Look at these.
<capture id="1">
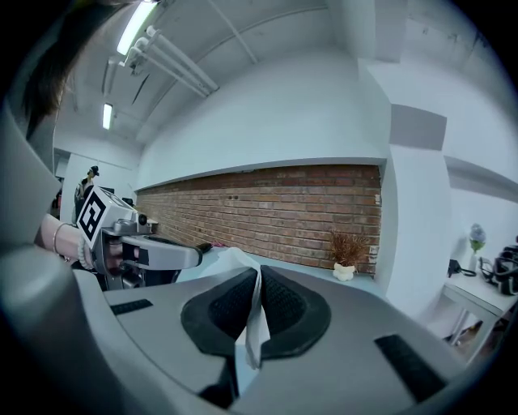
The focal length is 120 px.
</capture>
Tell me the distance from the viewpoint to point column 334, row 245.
approximately 54.7cm
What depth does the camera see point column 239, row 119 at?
approximately 98.9cm
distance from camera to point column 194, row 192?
approximately 136.2cm
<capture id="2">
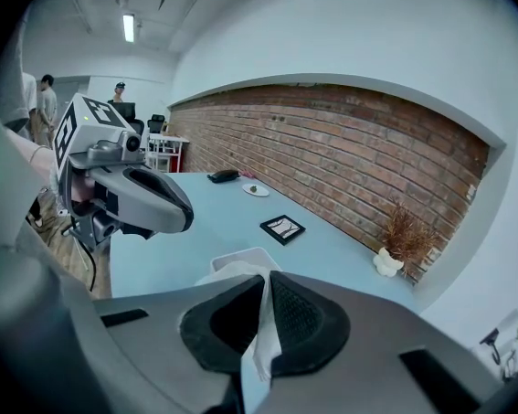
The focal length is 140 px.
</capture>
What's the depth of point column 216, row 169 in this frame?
approximately 144.0cm
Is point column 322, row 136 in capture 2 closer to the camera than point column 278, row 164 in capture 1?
yes
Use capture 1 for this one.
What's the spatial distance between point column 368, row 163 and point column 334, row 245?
approximately 53.9cm
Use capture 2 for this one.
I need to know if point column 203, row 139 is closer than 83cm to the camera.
no
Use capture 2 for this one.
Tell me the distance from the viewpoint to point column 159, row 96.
approximately 280.9cm
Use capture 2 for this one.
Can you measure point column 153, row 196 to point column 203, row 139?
approximately 182.8cm
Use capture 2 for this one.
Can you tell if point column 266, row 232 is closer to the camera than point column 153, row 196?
no
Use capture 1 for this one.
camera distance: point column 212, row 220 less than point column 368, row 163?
no
